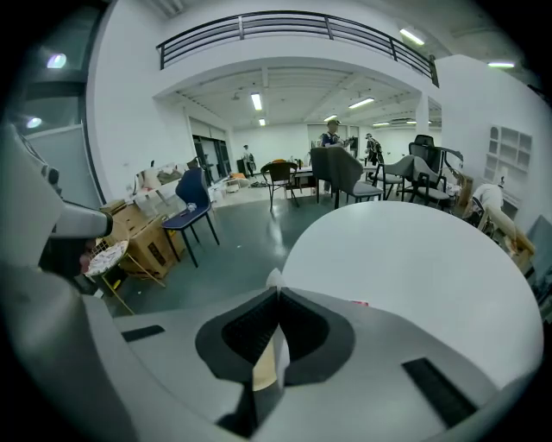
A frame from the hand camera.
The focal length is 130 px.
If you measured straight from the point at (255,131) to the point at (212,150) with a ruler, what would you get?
~219.2 centimeters
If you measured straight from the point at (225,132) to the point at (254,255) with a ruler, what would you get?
~618.8 centimeters
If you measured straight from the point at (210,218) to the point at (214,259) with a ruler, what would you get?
~109.3 centimeters
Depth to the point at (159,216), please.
Maybe 108.7 centimeters.
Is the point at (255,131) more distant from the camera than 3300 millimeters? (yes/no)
Yes.
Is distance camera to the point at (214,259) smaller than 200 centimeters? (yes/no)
Yes.
